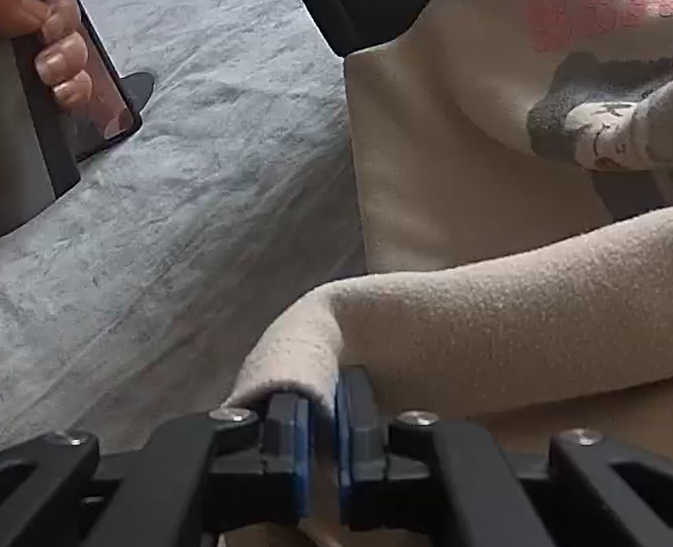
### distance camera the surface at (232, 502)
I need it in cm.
roughly 9.6 cm

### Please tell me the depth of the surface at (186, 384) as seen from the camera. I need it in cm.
roughly 33.7 cm

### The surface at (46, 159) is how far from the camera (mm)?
roughly 261 mm

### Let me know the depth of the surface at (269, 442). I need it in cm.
roughly 10.6 cm

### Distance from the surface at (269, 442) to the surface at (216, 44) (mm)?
roughly 515 mm

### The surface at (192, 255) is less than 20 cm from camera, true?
no

